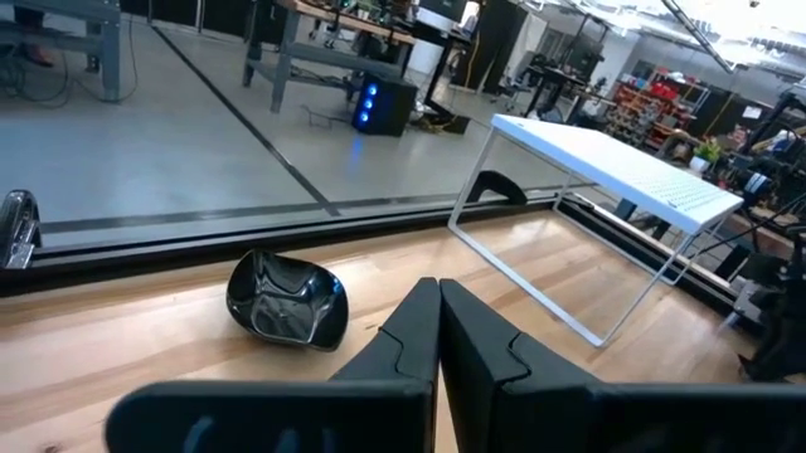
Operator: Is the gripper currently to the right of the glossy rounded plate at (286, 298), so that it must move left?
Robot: Yes.
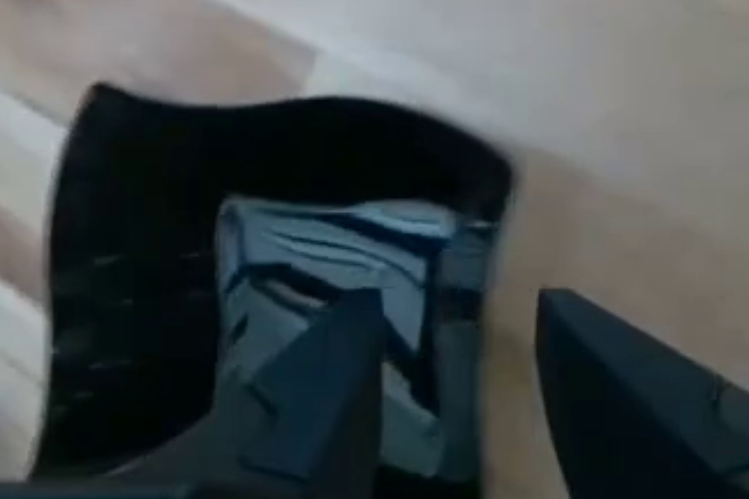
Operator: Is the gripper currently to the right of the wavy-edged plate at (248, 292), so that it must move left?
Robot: Yes.
